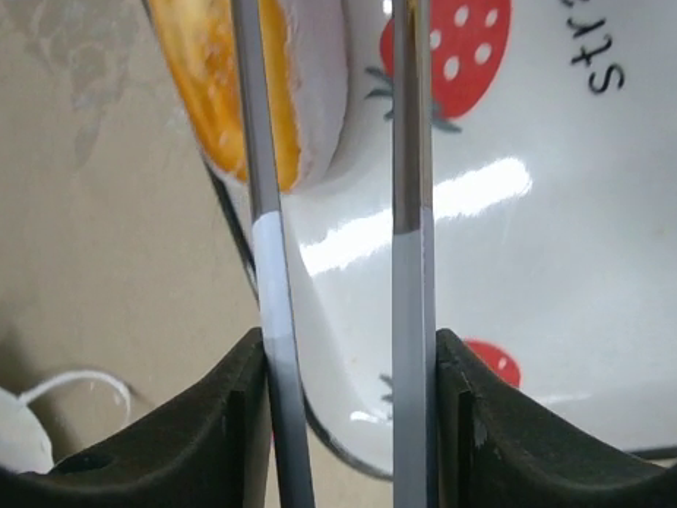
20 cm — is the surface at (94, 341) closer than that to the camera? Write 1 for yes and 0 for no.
0
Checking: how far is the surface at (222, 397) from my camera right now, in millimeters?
Around 98 mm.
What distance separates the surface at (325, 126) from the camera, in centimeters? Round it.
About 24 cm.
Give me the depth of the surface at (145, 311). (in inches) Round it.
Roughly 14 in from the viewpoint.
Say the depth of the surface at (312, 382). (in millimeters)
286 mm from the camera.
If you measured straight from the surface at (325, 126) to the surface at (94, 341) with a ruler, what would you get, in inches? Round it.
Approximately 9 in.
